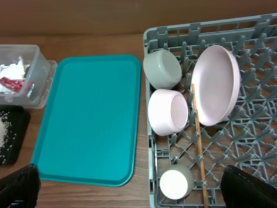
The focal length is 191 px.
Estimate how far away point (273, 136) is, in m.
0.467
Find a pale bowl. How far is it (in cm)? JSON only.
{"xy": [168, 111], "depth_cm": 42.1}
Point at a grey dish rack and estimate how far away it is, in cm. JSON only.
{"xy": [150, 177], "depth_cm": 39.9}
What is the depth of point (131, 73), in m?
0.629
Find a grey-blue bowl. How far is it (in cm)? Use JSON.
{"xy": [162, 67], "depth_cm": 47.0}
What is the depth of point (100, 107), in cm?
59.7
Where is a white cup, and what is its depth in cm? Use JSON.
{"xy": [175, 183], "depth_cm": 37.7}
